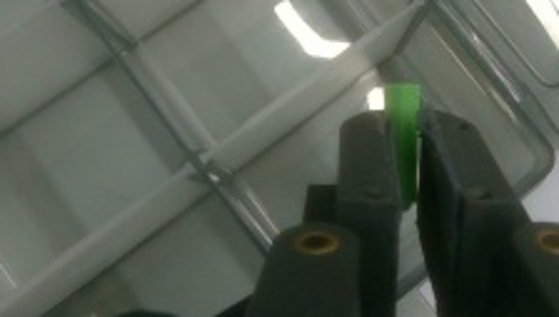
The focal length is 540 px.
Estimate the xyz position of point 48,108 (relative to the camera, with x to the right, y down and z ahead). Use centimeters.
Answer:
(-6.4, -1.4, 16.2)

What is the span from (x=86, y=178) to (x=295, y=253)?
0.107m

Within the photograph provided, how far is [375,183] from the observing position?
0.076 meters

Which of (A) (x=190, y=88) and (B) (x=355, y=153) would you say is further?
(A) (x=190, y=88)

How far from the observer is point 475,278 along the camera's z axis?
0.073 meters

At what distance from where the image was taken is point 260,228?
0.509ft

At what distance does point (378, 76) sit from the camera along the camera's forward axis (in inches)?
6.24

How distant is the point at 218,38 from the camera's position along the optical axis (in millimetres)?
162

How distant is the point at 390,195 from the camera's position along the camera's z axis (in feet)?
0.241

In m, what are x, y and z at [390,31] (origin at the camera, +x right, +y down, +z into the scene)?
(0.027, -0.030, 0.125)

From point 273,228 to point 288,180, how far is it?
1.4 cm

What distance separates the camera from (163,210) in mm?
136

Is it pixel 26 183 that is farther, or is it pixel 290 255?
pixel 26 183

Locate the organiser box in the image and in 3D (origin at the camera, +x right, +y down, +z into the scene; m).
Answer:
(136, 56), at (-0.041, -0.030, 0.161)

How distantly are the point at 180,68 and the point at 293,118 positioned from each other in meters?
0.040

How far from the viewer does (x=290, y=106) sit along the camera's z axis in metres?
0.126

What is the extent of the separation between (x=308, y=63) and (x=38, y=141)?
7.9cm
